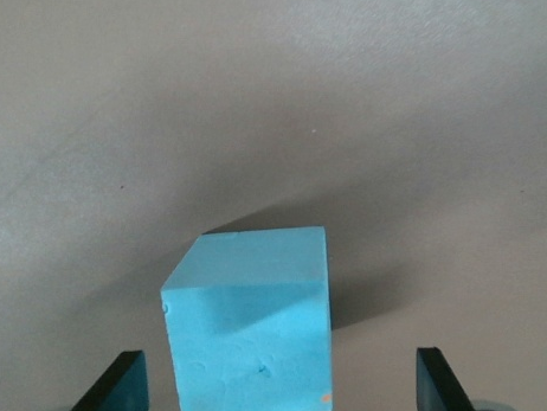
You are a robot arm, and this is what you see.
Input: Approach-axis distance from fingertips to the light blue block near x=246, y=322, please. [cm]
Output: Approx. 0.7 centimetres.
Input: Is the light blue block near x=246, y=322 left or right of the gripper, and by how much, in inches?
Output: Estimate: 0.5 inches left.
